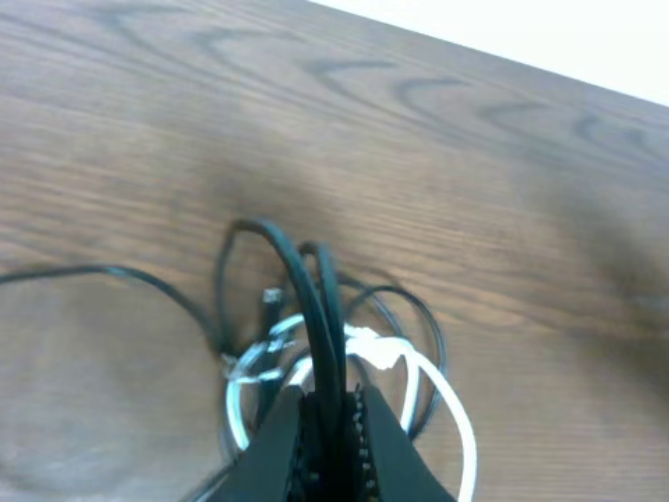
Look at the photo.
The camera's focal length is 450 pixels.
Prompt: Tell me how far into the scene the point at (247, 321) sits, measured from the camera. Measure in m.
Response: About 0.334 metres from the camera.

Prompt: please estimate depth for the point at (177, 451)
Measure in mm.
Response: That's 286 millimetres.

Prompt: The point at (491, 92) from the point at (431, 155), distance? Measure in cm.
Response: Somewhere around 14.1 centimetres.

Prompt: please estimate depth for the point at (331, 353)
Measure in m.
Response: It's about 0.091 metres away.

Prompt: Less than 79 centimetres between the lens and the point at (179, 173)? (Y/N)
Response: Y

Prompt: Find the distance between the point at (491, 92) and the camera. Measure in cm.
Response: Approximately 52.8 centimetres.

